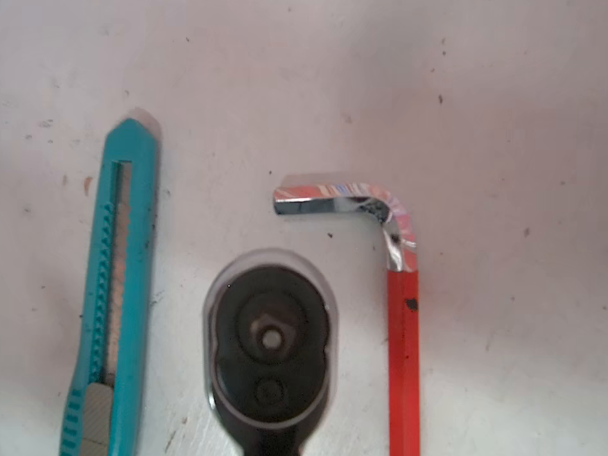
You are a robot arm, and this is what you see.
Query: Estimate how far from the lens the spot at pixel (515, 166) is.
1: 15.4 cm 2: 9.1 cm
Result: 1
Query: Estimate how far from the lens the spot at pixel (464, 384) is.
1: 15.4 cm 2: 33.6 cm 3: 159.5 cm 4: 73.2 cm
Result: 1
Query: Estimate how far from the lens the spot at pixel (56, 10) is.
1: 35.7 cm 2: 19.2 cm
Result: 2
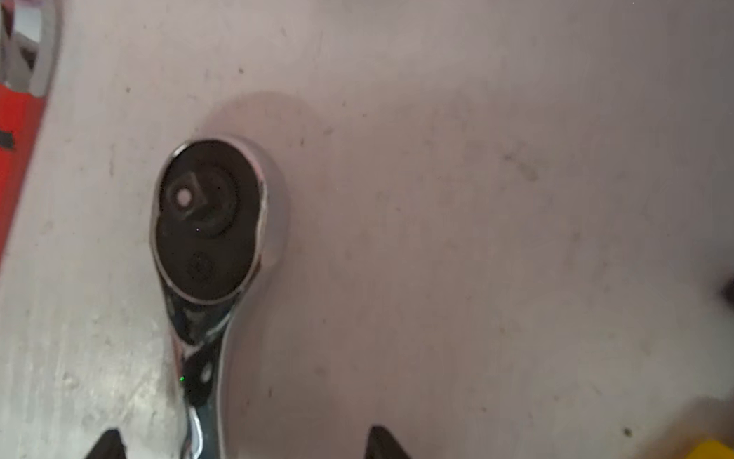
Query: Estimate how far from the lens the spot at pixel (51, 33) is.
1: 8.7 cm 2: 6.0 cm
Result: 1
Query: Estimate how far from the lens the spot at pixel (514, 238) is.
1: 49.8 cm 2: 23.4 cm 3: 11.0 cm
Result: 3
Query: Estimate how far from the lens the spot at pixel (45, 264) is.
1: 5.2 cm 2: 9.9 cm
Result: 2
